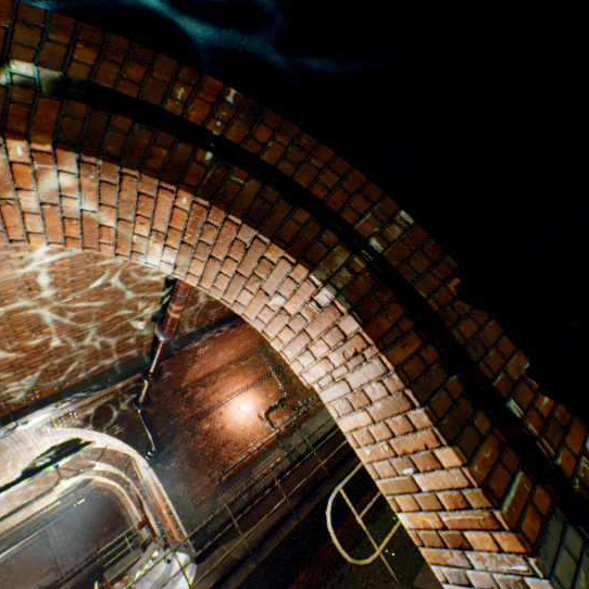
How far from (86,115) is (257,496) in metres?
10.9

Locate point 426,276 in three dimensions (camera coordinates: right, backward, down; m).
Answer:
(0.66, -1.74, -0.09)

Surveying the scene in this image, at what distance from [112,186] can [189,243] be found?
45cm

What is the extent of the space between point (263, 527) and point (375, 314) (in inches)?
372

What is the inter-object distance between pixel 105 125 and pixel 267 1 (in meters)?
0.91

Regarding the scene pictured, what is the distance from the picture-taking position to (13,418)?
4.92m

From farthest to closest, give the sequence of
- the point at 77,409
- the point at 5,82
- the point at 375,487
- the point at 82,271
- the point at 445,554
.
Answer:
1. the point at 375,487
2. the point at 77,409
3. the point at 82,271
4. the point at 445,554
5. the point at 5,82

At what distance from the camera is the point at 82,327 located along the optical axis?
4647mm

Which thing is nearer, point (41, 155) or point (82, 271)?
point (41, 155)

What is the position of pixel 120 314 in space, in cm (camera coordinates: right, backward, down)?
(-248, -496, 27)

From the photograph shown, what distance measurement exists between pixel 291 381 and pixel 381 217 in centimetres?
1129

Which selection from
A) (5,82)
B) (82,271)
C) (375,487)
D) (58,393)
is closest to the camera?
(5,82)

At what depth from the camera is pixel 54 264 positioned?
3359mm

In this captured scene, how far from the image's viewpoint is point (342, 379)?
6.22ft

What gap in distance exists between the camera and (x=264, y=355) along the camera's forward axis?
12593 millimetres

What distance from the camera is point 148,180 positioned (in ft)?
5.05

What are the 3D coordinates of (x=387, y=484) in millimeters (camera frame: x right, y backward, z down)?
(500, -1922, 1012)

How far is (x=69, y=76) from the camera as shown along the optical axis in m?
1.41

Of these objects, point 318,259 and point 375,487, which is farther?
point 375,487

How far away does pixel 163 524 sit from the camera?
39.4 ft

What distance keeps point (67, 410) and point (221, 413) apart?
4.52 metres

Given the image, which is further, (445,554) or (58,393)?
(58,393)

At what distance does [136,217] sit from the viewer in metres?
1.74
